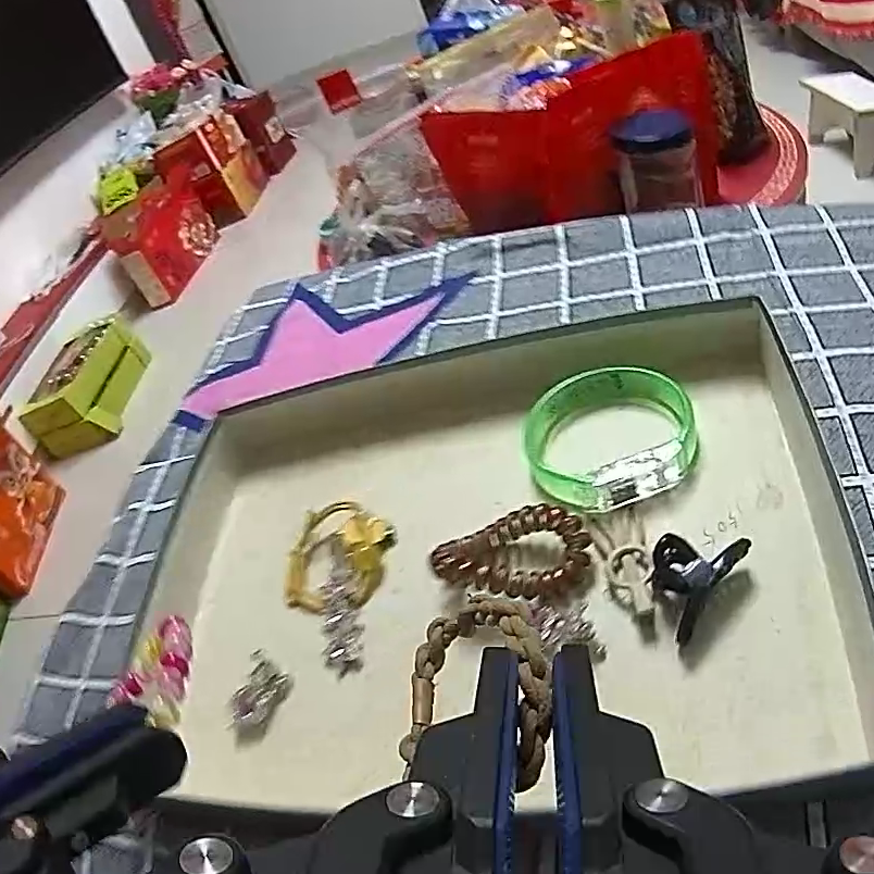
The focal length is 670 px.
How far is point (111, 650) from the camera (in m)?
0.299
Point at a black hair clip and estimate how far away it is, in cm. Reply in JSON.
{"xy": [693, 579], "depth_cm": 22.0}
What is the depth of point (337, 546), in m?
0.290
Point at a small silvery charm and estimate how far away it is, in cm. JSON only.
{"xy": [259, 688], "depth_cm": 25.3}
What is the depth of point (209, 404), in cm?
40.5
